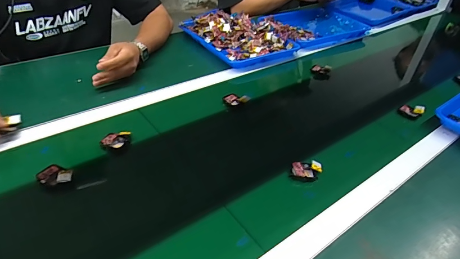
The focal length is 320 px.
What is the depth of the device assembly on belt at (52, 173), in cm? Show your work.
Edge pixels: (36, 179), (72, 170)
Actual size ≈ 5.8 cm
Apparent size = √((72 − 36)² + (179 − 170)²) = 37 px
Distance = focal length × actual size / apparent size = 320 × 5.8 / 37 = 50.2 cm
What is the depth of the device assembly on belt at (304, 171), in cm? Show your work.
Edge pixels: (290, 172), (322, 170)
Actual size ≈ 5.6 cm
Apparent size = √((322 − 290)² + (172 − 170)²) = 32 px
Distance = focal length × actual size / apparent size = 320 × 5.6 / 32 = 56.0 cm
